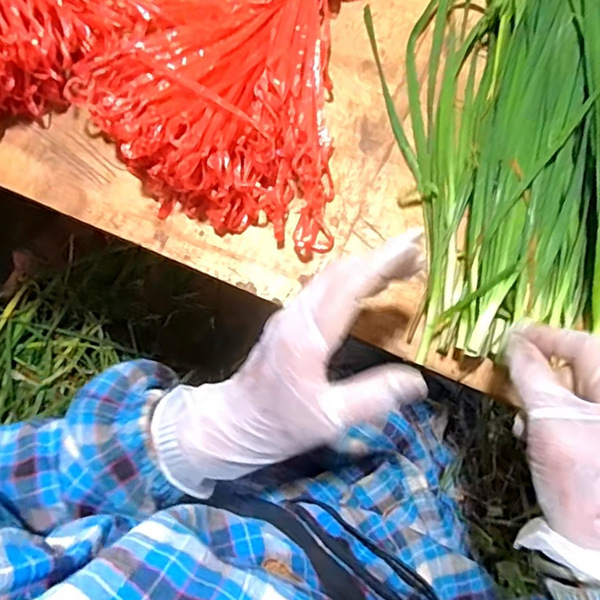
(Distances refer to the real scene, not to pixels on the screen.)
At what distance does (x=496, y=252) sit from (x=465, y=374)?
87 mm

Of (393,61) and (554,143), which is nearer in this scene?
(554,143)

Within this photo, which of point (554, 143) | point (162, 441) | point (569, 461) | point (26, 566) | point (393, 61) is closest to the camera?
point (26, 566)

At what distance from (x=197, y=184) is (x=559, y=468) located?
0.26 m

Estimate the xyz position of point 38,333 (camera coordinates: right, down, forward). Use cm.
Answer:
(-43.4, 5.3, 88.5)

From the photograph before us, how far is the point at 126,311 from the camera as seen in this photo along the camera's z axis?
938mm

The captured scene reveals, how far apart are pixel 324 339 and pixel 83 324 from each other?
0.74 meters

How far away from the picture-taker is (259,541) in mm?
314

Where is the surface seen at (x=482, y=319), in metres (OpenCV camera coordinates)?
(0.113, 0.011, 0.341)

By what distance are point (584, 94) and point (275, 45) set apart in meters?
0.21

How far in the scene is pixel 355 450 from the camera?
42.5cm

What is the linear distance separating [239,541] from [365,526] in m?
0.11

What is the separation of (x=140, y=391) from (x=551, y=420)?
0.23 metres

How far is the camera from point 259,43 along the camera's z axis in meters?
0.38

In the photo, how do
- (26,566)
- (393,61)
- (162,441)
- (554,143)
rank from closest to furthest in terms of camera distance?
(26,566), (162,441), (554,143), (393,61)

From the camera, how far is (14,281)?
0.89m

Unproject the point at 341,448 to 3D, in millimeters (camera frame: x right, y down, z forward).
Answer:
(32, 114, 424)

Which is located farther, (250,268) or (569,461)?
(250,268)

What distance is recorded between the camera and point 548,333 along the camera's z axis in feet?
0.97

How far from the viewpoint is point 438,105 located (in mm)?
404

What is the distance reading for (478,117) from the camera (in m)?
0.38

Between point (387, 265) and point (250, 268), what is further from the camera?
point (250, 268)

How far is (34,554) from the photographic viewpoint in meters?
0.20
